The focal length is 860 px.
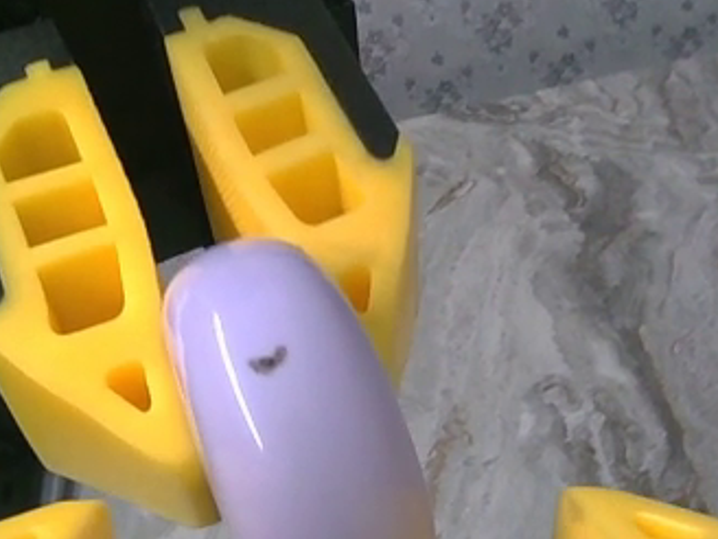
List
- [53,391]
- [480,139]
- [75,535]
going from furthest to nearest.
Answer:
[480,139], [53,391], [75,535]

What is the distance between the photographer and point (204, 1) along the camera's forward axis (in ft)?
0.448

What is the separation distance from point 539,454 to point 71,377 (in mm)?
391

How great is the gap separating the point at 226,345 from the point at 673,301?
47.6cm

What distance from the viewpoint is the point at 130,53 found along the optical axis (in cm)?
15.2

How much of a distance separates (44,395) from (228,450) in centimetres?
2.7

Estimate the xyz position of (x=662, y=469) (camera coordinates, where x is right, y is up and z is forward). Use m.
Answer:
(0.153, -0.101, 0.445)

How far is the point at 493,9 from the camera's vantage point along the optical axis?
739mm

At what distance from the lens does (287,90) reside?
128 mm

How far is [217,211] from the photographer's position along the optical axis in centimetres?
13.8

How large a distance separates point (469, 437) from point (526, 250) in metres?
0.154

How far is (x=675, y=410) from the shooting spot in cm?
47.0

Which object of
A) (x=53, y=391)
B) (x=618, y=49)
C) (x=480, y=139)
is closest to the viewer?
(x=53, y=391)

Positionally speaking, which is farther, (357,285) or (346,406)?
(357,285)

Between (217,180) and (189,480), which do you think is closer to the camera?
(189,480)

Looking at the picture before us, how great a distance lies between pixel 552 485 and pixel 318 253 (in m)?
0.367

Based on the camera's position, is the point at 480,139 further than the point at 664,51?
No

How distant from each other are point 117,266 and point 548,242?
0.495 meters

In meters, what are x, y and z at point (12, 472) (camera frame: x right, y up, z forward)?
(-0.201, -0.117, 0.494)

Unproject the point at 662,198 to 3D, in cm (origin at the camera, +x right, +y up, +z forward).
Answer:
(20.9, 5.0, 59.6)

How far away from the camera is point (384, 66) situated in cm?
75.9

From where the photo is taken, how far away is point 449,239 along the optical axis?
0.598m

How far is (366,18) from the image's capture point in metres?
0.726
